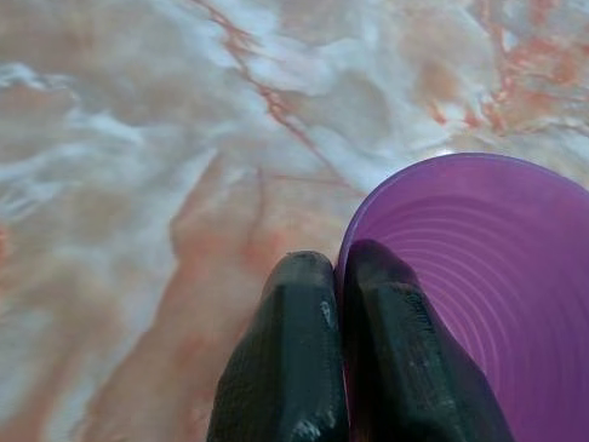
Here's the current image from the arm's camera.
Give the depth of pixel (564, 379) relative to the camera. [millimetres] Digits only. 118
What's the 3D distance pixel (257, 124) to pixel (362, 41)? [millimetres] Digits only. 117
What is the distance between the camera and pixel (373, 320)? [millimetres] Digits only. 67
